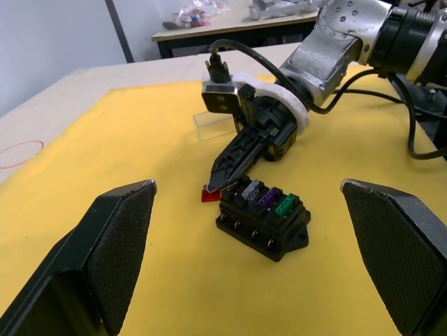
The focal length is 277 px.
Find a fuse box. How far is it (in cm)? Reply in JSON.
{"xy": [263, 216], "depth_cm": 19.2}
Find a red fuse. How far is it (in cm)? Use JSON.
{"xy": [210, 195], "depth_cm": 24.9}
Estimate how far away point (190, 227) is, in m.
0.230
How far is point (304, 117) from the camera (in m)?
0.242
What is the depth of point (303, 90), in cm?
25.4
